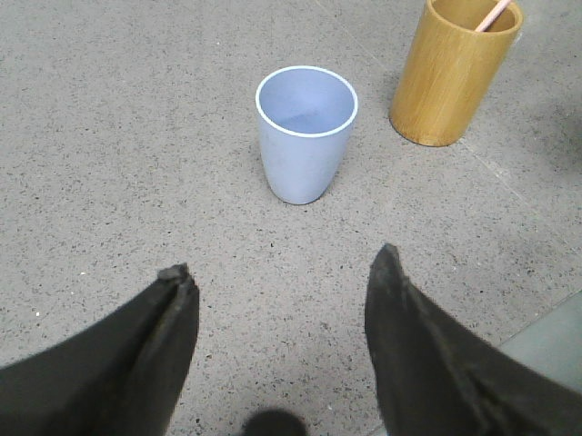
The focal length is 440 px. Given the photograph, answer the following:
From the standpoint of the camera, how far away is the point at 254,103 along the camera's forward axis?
19.11 inches

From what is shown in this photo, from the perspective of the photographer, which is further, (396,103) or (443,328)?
(396,103)

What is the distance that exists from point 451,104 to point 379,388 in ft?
1.181

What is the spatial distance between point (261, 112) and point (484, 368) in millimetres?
272

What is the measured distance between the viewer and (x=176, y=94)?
1.595ft

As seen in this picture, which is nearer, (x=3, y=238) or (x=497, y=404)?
(x=497, y=404)

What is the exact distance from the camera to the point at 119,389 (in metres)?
0.073

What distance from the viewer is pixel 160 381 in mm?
89

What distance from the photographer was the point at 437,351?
0.265ft

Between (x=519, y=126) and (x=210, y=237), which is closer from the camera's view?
(x=210, y=237)

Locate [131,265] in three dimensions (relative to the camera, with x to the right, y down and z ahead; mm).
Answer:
(-130, 55, 364)

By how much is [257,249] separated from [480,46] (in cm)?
24.8

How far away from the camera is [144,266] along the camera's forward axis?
364mm

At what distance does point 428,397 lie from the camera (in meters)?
0.083

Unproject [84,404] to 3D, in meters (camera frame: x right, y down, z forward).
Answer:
(-0.029, 0.029, 0.063)

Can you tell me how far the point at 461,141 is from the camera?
1.537 ft

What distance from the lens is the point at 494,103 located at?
0.508 meters

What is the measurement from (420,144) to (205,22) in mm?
314

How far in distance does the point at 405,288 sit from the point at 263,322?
0.851ft

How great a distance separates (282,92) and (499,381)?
1.051 ft

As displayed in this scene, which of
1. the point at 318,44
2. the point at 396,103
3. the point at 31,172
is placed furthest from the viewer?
the point at 318,44

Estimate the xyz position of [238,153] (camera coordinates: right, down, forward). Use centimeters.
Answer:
(-5.3, -4.4, 44.2)

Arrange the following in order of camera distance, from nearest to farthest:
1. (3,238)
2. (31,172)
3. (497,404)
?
(497,404) < (3,238) < (31,172)
